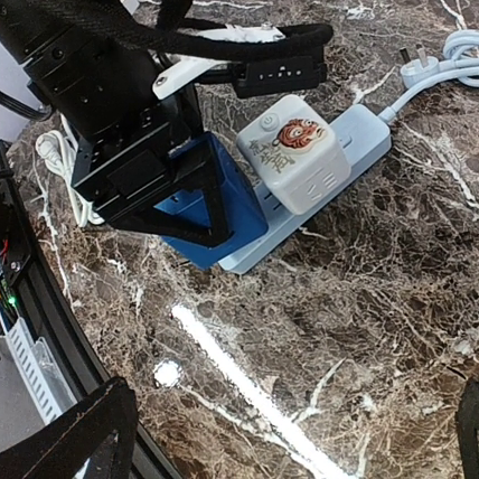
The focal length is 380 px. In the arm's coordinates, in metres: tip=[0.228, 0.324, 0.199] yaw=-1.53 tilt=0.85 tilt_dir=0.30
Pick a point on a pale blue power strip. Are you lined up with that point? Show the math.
Pale blue power strip: at (364, 132)
Going straight down, the gripper lands at: (373, 370)
Error right in the picture ≈ 0.007 m (as if seen from straight overhead; perspective puts the point's pixel left of the landing spot)
Error up in the picture ≈ 0.182 m
Picture right, in the arm's axes = (cos(yaw), sin(yaw)) = (cos(-1.53), sin(-1.53)) = (0.041, -0.999)
Picture up, in the arm's axes = (-sin(yaw), cos(yaw)) = (0.999, 0.041)
Move = error right · picture right + error up · picture up = 0.007 · (0.041, -0.999) + 0.182 · (0.999, 0.041) = (0.182, 0.000) m
Target = tip + move = (0.228, 0.324) + (0.182, 0.000) = (0.410, 0.324) m
Distance to move = √(0.182² + 0.000²) = 0.182 m
Lined up (within 0.02 m)? 0.182 ≥ 0.02, so no
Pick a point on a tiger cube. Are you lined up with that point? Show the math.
Tiger cube: at (291, 148)
Going straight down, the gripper lands at: (373, 370)
Error right in the picture ≈ -0.034 m
Error up in the picture ≈ 0.141 m
Picture right, in the arm's axes = (cos(yaw), sin(yaw)) = (cos(-1.53), sin(-1.53)) = (0.041, -0.999)
Picture up, in the arm's axes = (-sin(yaw), cos(yaw)) = (0.999, 0.041)
Move = error right · picture right + error up · picture up = -0.034 · (0.041, -0.999) + 0.141 · (0.999, 0.041) = (0.139, 0.040) m
Target = tip + move = (0.228, 0.324) + (0.139, 0.040) = (0.367, 0.364) m
Distance to move = √(0.139² + 0.040²) = 0.145 m
Lined up (within 0.02 m)? 0.145 ≥ 0.02, so no
